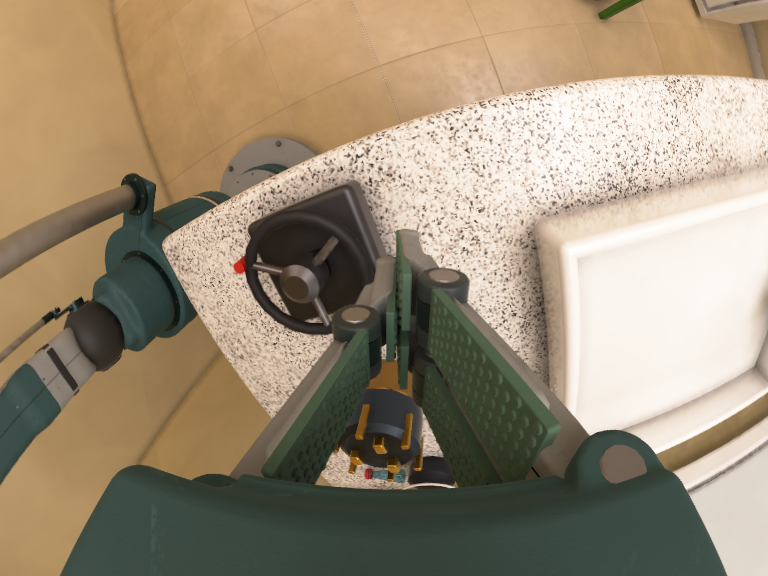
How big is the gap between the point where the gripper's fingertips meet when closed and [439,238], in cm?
14.9

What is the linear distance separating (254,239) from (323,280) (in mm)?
70

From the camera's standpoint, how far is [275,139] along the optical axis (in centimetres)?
109.0

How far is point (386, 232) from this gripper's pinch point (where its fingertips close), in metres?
0.148

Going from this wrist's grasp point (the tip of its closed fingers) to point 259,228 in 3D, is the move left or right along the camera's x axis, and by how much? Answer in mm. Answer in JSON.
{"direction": "left", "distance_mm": 112}

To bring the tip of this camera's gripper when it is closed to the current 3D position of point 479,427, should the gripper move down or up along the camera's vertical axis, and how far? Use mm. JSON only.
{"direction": "down", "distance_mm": 37}

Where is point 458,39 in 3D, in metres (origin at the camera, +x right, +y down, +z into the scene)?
(0.268, -0.893, 0.864)

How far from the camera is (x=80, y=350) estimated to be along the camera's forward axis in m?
0.359

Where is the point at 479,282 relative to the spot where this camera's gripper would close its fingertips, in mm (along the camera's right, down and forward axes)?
(94, -8, 147)

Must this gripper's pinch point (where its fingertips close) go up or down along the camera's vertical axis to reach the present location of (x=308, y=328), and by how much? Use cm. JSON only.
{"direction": "down", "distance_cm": 3.6}

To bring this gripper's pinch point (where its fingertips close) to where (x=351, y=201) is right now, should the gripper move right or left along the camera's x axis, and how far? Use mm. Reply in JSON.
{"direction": "left", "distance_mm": 35}

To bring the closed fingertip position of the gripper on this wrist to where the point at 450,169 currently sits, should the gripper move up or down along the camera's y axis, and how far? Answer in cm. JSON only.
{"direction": "up", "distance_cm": 11.2}

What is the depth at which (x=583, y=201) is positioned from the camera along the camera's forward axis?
264mm

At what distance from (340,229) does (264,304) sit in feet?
0.358

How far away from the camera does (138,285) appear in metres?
0.486

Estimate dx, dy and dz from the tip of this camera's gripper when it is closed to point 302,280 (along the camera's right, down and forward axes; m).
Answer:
(-0.073, -0.008, 0.071)

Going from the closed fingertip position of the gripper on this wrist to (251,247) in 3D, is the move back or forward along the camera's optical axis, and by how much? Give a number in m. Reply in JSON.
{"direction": "forward", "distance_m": 0.080}

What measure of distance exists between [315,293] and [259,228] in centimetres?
7.3

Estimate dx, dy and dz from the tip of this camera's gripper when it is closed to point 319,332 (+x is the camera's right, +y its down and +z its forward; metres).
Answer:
(-0.068, 0.040, 0.112)

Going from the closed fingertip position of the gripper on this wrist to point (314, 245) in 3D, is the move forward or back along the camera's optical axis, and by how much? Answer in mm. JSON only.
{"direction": "forward", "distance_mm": 110}
